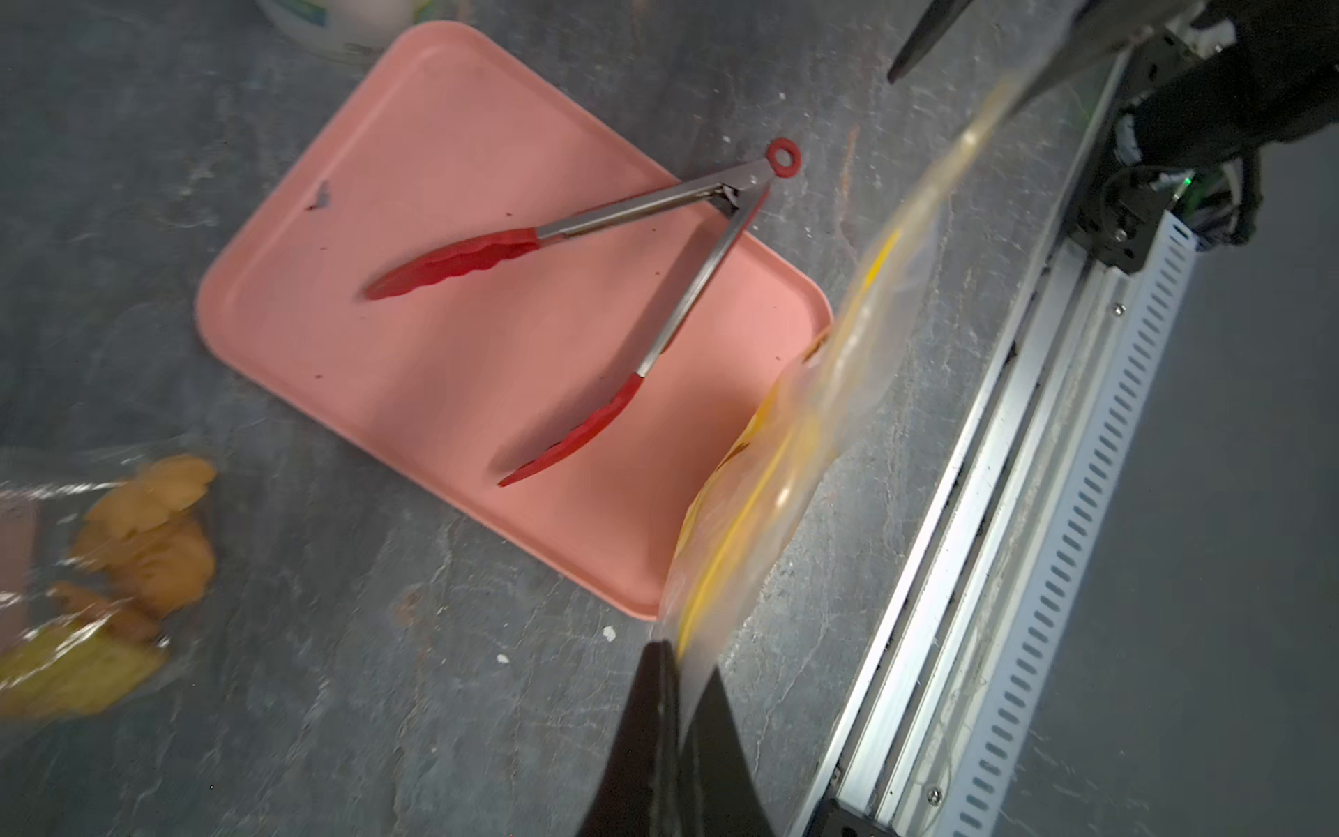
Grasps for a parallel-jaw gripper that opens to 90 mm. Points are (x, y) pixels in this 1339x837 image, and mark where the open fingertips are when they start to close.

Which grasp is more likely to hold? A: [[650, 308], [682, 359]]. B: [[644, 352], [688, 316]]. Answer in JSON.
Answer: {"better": "A", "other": "too_narrow"}

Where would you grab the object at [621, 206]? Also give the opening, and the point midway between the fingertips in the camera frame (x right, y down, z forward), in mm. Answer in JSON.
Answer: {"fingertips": [[602, 193], [628, 259]], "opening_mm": 42, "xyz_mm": [-36, -103, 287]}

